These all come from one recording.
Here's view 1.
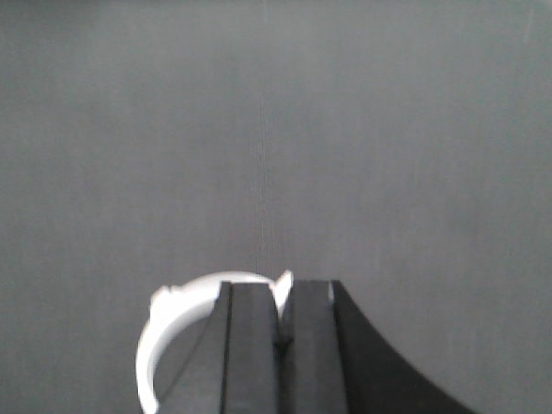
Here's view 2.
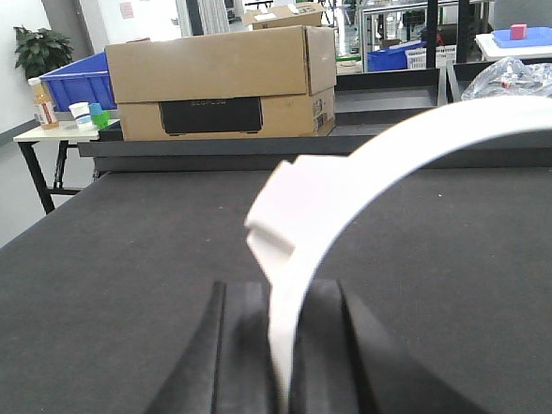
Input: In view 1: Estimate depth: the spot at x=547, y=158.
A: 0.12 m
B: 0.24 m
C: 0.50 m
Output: C
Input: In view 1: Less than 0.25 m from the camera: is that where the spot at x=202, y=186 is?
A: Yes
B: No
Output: B
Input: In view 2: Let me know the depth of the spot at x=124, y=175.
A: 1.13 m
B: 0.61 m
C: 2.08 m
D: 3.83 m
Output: A
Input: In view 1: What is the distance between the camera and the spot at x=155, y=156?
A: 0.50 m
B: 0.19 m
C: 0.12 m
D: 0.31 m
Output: A
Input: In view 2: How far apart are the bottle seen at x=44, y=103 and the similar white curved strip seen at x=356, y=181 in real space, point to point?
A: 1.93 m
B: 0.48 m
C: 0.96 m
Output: A
